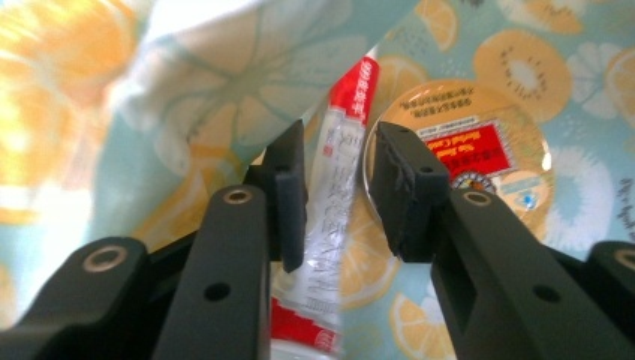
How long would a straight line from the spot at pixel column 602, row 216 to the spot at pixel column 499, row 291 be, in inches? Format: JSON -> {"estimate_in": 5}
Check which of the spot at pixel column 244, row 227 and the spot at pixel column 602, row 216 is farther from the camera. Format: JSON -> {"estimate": "spot at pixel column 602, row 216"}
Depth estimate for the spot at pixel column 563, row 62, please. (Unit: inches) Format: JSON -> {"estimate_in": 6}
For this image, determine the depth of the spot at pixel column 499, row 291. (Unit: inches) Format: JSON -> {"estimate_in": 2}
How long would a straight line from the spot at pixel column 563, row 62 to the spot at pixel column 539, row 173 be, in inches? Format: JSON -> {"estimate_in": 3}
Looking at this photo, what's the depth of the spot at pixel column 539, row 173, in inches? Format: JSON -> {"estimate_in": 5}
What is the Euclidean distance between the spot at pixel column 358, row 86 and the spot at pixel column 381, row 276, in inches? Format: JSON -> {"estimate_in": 3}
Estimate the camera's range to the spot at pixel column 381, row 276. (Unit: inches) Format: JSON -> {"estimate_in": 5}
